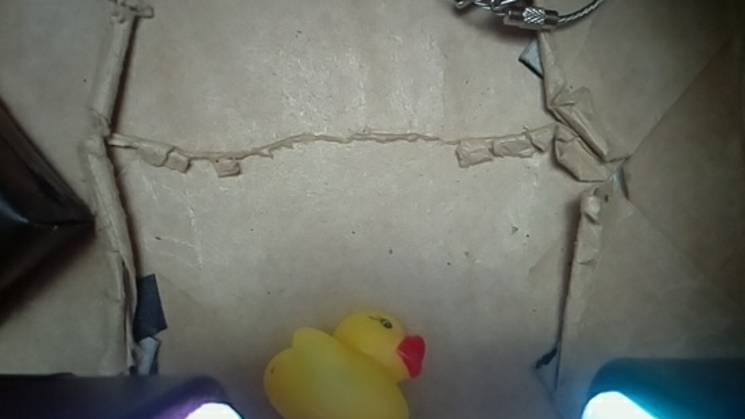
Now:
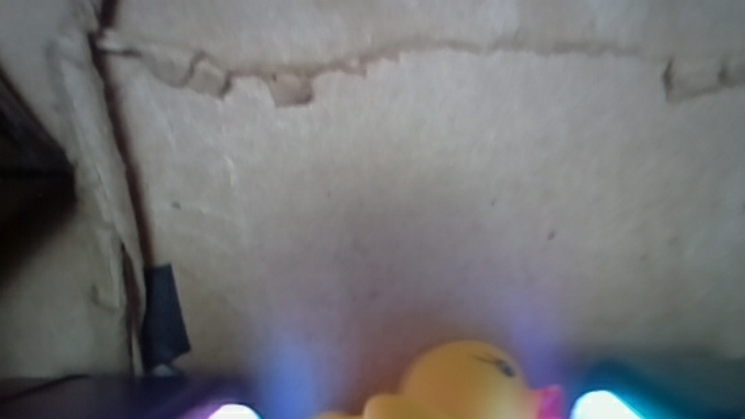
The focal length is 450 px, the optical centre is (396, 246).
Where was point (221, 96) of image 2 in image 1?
[185, 172]
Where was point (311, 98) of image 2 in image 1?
[240, 172]
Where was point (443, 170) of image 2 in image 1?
[321, 213]
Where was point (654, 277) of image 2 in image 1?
[456, 275]
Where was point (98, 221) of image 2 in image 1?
[109, 248]
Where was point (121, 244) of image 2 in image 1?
[122, 262]
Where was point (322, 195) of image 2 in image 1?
[248, 230]
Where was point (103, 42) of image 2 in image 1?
[112, 141]
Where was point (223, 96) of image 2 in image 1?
[186, 172]
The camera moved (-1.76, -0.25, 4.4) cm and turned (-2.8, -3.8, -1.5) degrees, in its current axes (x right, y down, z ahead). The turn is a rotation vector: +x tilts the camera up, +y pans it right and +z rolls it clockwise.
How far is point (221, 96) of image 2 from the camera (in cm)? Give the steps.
Match in image 1: (185, 172)
Lens distortion: small
Corrected for the turn = (185, 172) rotated by (2.8, 3.8, 1.5) degrees = (221, 147)
Disparity in y = 147 − 96 = 51 px
Pixels from centre = 147 − 246 = -99 px
Depth = (focal length × move down − pixels from centre × move ahead) ÷ disparity = (450 × (-0.25) − (-99) × 4.4) ÷ 51 = (-112.5 − (-435.6)) ÷ 51 = 323.1 ÷ 51 = 6.3 cm
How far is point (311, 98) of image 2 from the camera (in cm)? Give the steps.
Match in image 1: (240, 172)
Lens distortion: small
Corrected for the turn = (240, 172) rotated by (2.8, 3.8, 1.5) degrees = (274, 147)
Disparity in y = 147 − 98 = 49 px
Pixels from centre = 147 − 246 = -99 px
Depth = (focal length × move down − pixels from centre × move ahead) ÷ disparity = (450 × (-0.25) − (-99) × 4.4) ÷ 49 = (-112.5 − (-435.6)) ÷ 49 = 323.1 ÷ 49 = 6.6 cm
